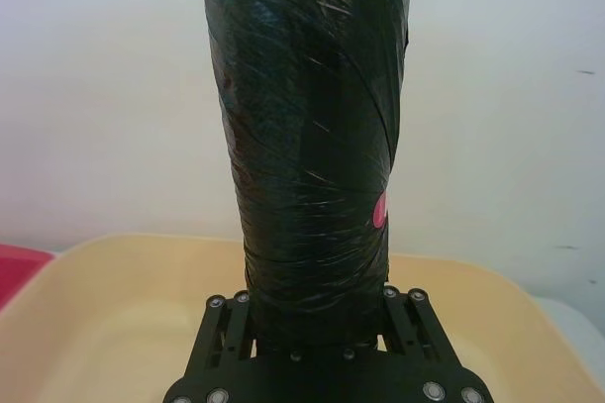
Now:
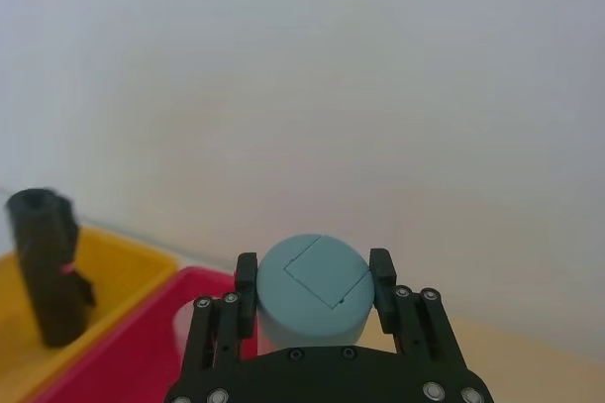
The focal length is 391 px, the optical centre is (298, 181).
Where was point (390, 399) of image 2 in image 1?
on the gripper
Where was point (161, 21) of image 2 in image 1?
out of view
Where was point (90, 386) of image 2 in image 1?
out of view
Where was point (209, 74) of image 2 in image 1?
out of view
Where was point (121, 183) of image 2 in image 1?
out of view
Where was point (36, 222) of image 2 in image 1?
out of view
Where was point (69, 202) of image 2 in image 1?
out of view
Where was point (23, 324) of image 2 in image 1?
out of view
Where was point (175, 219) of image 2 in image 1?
out of view
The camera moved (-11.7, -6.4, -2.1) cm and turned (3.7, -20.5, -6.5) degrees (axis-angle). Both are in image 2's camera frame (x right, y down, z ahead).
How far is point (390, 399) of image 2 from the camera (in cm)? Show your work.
Match in image 1: it moves with the camera, so can't triangulate
Depth by eye: about 9.8 cm
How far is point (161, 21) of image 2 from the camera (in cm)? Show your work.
Match in image 1: out of view, so can't triangulate
Depth by eye: about 42.6 cm
